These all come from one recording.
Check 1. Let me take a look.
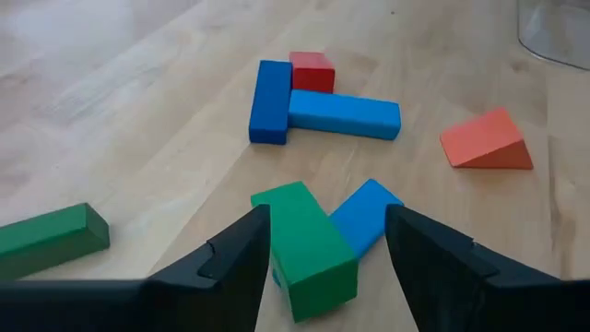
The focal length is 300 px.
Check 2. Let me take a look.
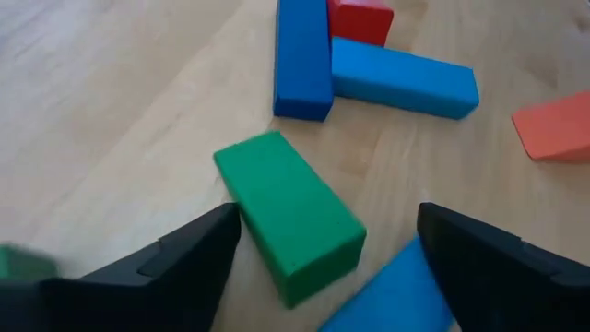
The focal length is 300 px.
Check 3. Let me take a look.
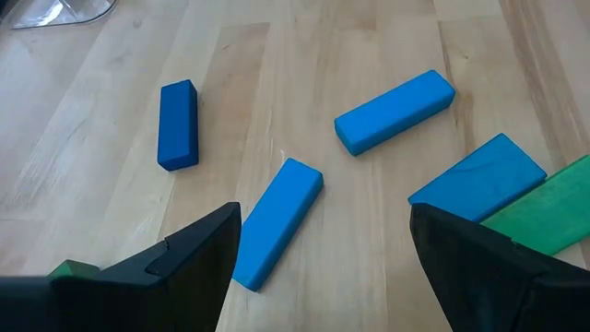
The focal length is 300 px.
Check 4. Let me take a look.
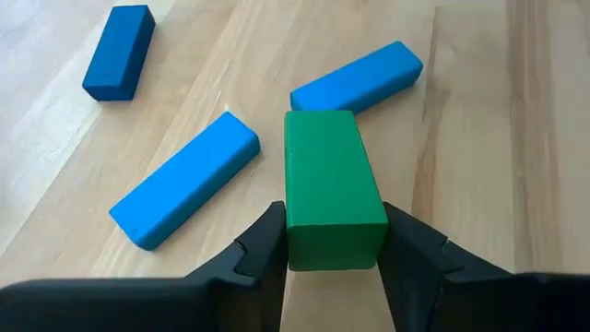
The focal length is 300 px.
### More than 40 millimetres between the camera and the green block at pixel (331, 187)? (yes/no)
Yes

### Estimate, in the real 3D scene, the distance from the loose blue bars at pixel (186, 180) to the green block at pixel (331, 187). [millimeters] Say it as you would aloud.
Eighty millimetres

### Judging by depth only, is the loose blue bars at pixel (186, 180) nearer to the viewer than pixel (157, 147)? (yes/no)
Yes

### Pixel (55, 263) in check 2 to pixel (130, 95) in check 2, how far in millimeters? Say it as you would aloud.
Sixty-eight millimetres

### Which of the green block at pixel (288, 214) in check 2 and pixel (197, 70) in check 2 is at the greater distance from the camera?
Pixel (197, 70) in check 2

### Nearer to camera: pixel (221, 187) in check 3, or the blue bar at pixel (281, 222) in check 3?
The blue bar at pixel (281, 222) in check 3

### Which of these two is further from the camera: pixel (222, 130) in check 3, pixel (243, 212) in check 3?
Pixel (222, 130) in check 3

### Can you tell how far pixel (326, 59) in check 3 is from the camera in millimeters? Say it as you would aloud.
Two hundred thirty-eight millimetres

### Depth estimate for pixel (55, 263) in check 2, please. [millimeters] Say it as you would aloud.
Ninety-two millimetres

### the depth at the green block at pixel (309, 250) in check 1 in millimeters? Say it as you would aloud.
One hundred twenty-three millimetres

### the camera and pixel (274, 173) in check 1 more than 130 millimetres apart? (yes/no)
Yes

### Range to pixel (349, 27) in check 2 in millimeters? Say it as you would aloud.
One hundred forty-six millimetres

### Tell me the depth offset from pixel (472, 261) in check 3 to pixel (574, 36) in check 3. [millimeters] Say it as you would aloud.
One hundred thirty-two millimetres

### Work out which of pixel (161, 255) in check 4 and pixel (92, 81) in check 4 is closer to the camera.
Pixel (161, 255) in check 4

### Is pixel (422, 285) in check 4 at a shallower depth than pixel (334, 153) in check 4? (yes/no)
Yes

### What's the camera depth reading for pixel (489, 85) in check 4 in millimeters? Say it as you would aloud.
One hundred seventy-eight millimetres

